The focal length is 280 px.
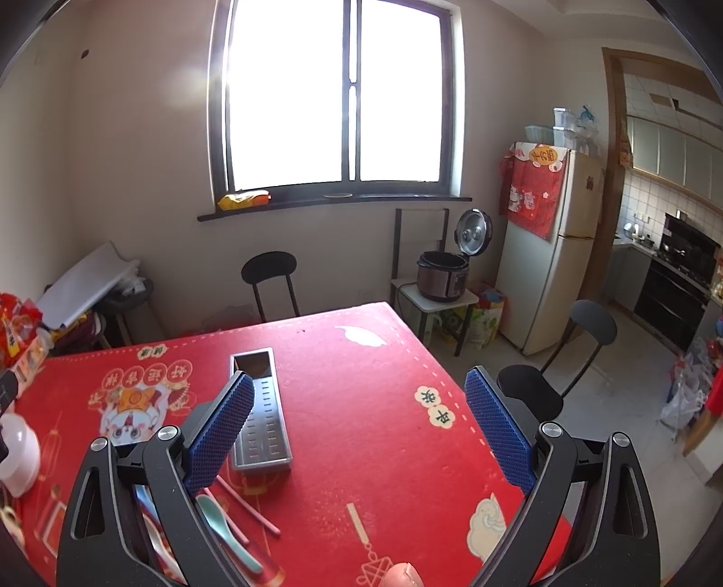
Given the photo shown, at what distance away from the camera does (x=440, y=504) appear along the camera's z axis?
32.0cm

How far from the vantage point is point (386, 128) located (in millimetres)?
1380

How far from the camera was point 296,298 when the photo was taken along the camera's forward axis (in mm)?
1524

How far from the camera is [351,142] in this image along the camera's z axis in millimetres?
1339

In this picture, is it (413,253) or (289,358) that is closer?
(289,358)

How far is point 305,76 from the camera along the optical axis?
108.1cm

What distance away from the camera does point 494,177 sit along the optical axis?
158.1 centimetres

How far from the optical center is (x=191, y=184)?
1.06m

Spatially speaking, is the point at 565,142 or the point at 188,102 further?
the point at 565,142

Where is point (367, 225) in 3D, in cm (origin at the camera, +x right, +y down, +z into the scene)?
(6.0, -40.6, 146.9)

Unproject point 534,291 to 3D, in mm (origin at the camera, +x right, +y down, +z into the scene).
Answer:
(1107, -52, 1482)

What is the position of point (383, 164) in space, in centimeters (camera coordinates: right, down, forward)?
(15.7, -79.2, 149.0)

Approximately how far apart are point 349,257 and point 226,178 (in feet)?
2.59

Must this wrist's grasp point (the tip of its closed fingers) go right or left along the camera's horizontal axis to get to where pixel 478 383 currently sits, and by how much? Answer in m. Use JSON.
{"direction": "right", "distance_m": 0.048}

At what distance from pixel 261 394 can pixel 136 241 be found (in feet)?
3.81

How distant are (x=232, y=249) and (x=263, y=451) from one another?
1.10 m

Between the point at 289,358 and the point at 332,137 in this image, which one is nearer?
the point at 289,358

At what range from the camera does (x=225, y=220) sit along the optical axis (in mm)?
1194

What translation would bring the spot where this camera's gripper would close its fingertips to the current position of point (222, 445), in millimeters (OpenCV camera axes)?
(-50, 16, -46)

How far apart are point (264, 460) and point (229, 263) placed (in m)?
1.12

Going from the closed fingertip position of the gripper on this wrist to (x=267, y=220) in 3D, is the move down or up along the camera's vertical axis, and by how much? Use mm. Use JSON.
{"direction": "up", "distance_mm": 424}

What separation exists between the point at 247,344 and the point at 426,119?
5.267ft

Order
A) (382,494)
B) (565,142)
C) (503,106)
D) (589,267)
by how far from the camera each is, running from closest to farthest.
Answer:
(382,494) < (565,142) < (503,106) < (589,267)

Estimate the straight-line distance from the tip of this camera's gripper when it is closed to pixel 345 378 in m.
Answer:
0.46

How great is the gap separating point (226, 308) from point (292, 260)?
0.52 m

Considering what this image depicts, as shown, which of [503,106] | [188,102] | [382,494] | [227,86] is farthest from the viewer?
[503,106]

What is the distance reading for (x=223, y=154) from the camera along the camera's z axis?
112.3 cm
